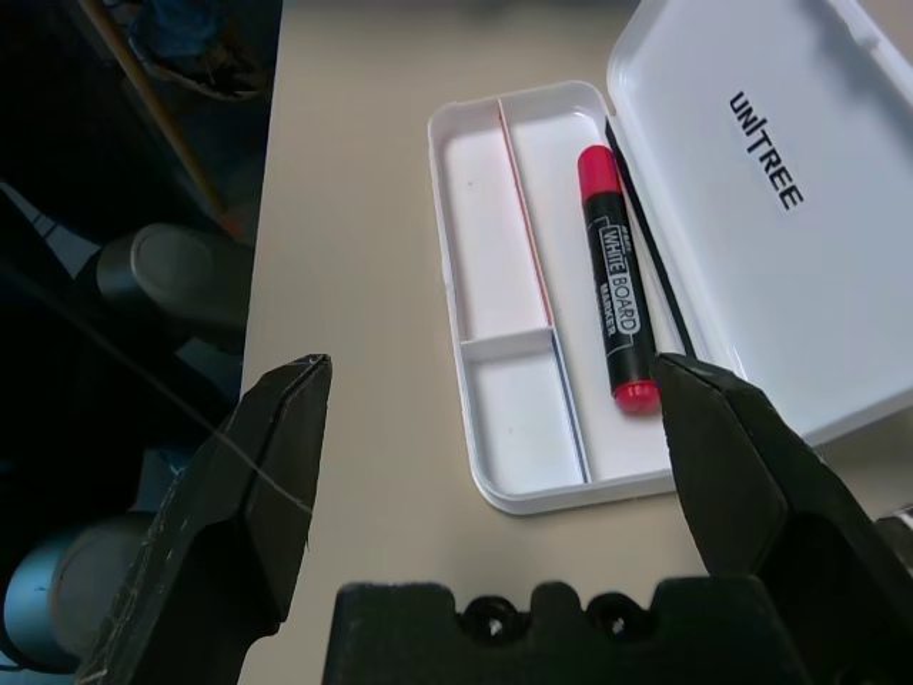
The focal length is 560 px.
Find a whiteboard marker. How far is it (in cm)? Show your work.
Location: (616, 278)
Opposite edges: (596, 284), (639, 277)
Apparent size = √((639 − 596)² + (284 − 277)²) = 44 px
Actual size ≈ 1.6 cm
Depth = focal length × actual size / apparent size = 560 × 1.6 / 44 = 20.4 cm
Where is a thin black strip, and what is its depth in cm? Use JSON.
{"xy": [649, 236], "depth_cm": 23.3}
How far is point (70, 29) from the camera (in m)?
0.495
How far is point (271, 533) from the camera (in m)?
0.087
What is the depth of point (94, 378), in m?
0.394
